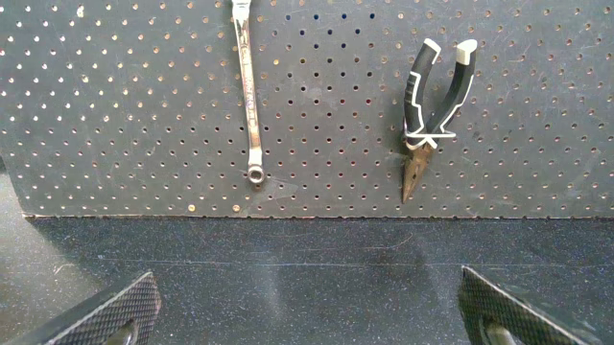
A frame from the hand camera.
**Question:** Question for the scene: gripper goes 10 centimeters ahead in its facing direction — is the wrench at pixel (248, 96) still beyond it?
**Answer:** Yes

**Question:** Which side of the fingers is the wrench at pixel (248, 96) on, and how far over (centimeters)?
**Answer:** It's 6.7 centimeters left.

**Question:** What's the vertical misalignment between the gripper heading and the wrench at pixel (248, 96), seen in the wrist cam (centimeters)?
**Answer:** Looks like 0.5 centimeters up.

